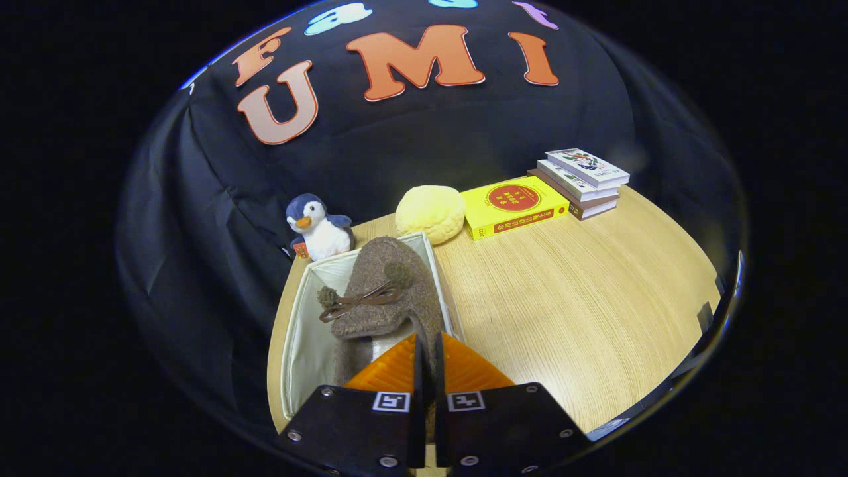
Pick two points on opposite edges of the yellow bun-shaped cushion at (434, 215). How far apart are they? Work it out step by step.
Actual span ≈ 15.2 cm
Edge pixels: (395, 215), (464, 215)
Span in pixels = 464 - 395 = 69 px
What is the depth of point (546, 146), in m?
0.621
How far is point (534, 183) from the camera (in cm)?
55.3
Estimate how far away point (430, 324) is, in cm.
14.0
